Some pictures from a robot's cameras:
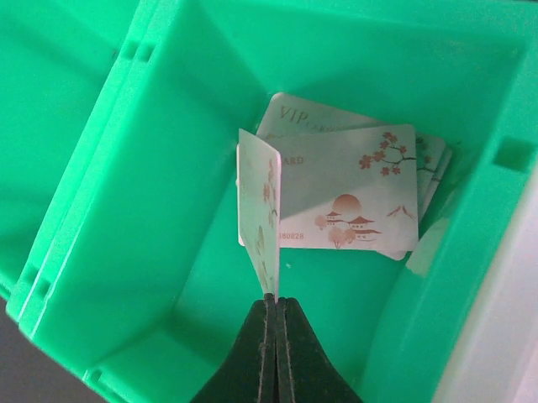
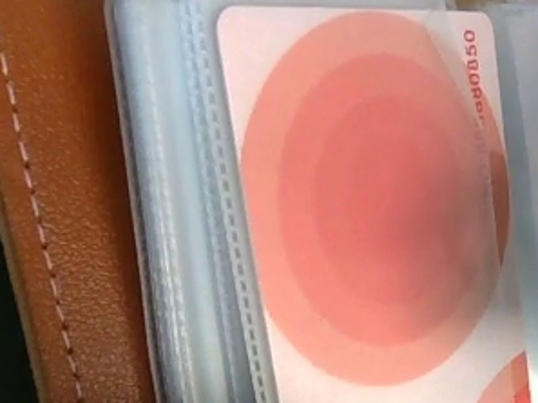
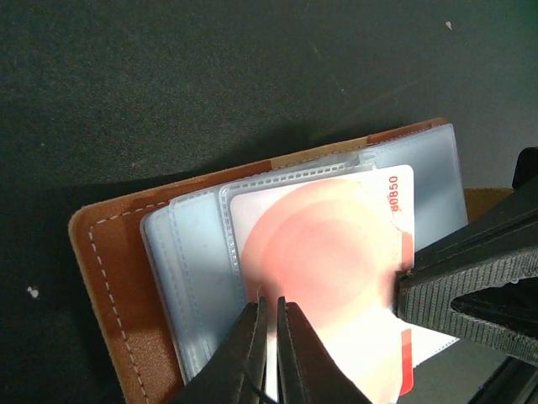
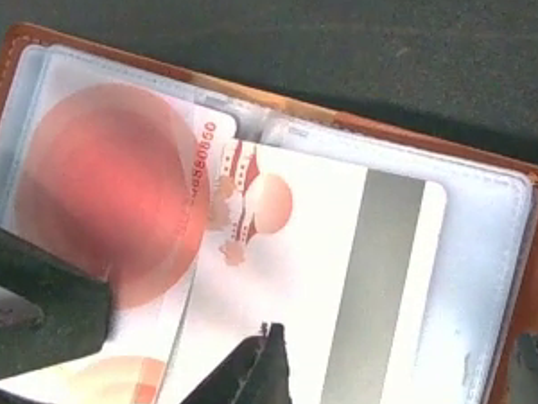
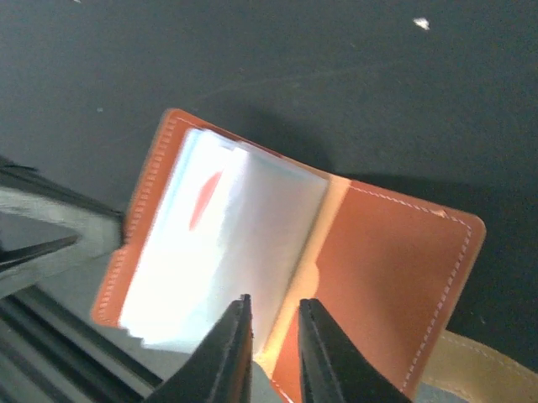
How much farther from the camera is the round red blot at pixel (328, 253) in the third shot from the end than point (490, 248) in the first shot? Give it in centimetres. 2.7 cm
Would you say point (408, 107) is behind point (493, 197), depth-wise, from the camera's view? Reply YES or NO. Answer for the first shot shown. YES
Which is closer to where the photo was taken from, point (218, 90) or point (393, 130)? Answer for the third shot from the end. point (218, 90)
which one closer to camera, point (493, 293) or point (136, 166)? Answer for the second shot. point (136, 166)
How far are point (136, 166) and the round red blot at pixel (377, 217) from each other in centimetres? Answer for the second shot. 3.7 cm
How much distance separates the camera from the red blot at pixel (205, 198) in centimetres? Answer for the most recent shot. 13.0 cm
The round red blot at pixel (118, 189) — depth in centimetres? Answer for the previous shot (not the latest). 17.0 cm
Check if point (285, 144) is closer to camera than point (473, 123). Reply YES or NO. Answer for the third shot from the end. YES
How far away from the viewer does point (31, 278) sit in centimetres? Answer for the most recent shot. 13.0 cm
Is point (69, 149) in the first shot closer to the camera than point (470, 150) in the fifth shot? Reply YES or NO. NO
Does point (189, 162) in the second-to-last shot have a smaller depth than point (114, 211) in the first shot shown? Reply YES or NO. NO
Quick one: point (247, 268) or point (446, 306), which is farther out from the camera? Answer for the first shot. point (247, 268)
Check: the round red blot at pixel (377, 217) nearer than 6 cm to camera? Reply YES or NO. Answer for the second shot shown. NO
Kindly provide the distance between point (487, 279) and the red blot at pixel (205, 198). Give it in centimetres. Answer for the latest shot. 12.2 cm
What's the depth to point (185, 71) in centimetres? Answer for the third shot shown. 9.1 cm
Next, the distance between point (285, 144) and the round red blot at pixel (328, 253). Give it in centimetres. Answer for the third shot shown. 3.9 cm
